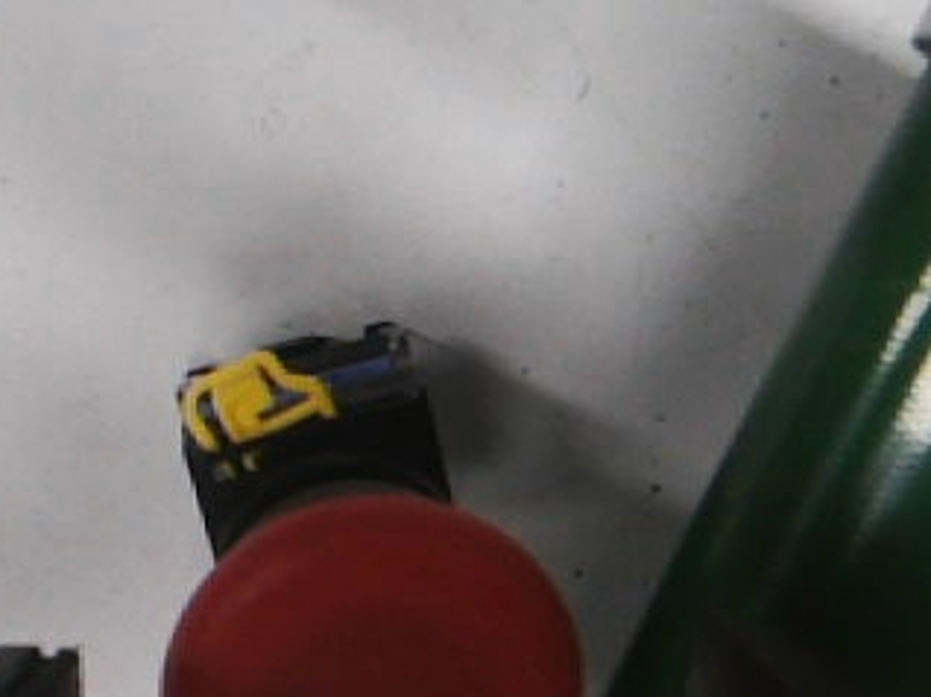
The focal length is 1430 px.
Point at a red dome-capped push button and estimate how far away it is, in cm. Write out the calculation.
Location: (370, 695)
Edge pixels: (165, 691), (581, 691)
Span in pixels = 581 - 165 = 416 px
Physical span: about 3.8 cm
Distance = focal length * physical span / span in pixels = 1430 * 3.8 / 416 = 13.1 cm
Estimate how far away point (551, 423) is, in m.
0.204
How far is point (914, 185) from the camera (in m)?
0.136
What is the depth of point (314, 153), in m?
0.191
